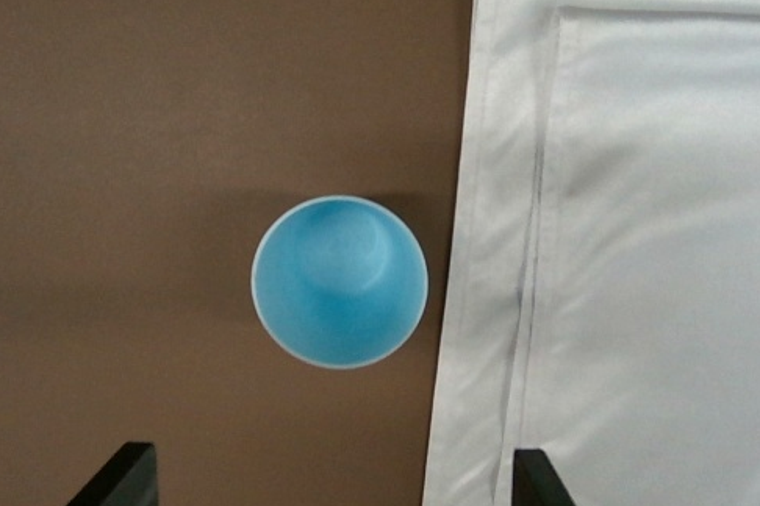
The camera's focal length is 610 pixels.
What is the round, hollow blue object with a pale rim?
It is a blue cup, seen from above.
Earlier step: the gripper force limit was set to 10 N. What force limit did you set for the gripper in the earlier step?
The gripper force limit was set to 10 N.
What vertical jog, in the gripper's own frame, puts the fingertips in line with the blue cup at (340, 280)?
1.1 in up
How far off is the blue cup at (340, 280) from whoever took this picture?
13.6 in
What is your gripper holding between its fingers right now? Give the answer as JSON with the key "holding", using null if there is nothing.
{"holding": null}
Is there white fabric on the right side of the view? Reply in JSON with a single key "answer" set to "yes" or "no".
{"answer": "yes"}
